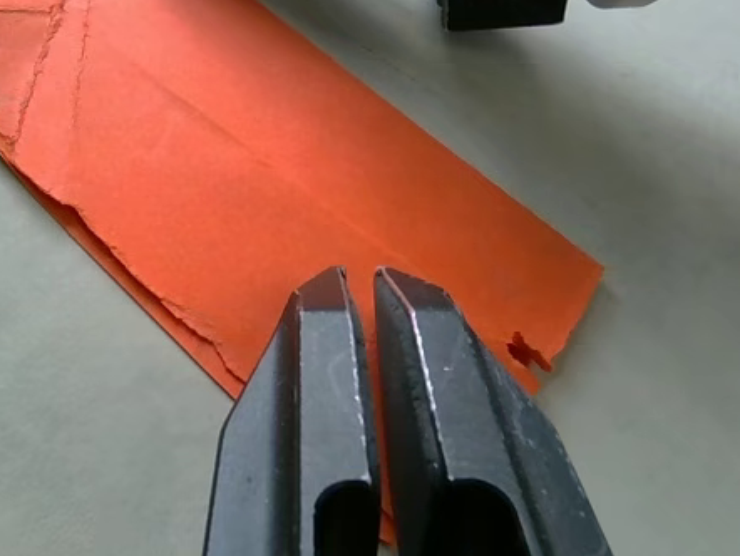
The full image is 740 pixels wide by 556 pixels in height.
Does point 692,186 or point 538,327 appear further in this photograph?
point 692,186

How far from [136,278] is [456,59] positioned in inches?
3.72

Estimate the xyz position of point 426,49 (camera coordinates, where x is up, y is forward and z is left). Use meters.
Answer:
(0.054, 0.153, -0.013)

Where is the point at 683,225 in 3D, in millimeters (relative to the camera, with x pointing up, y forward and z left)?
(12, 148, -67)

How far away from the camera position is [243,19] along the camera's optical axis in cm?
13.6

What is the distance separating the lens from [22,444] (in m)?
0.086

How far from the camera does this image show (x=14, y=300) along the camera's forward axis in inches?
3.69

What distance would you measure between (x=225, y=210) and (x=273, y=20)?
0.053 metres

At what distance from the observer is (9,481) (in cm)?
8.3

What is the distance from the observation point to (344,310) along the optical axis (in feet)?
0.256

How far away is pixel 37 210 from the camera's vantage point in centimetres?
10.1

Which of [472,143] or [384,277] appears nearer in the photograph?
[384,277]

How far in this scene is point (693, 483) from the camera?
0.113 metres

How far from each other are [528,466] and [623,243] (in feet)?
0.280

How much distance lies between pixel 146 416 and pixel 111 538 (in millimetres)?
17

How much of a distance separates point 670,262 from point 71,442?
118 millimetres

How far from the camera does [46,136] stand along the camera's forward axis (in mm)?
106

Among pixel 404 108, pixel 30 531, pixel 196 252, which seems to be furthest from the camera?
pixel 404 108

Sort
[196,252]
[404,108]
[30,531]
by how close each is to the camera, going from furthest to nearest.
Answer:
[404,108]
[196,252]
[30,531]

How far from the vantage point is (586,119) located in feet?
0.520

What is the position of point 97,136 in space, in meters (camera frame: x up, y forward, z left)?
(0.025, 0.110, 0.047)

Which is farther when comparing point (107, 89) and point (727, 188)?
point (727, 188)

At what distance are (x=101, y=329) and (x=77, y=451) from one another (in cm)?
1.8
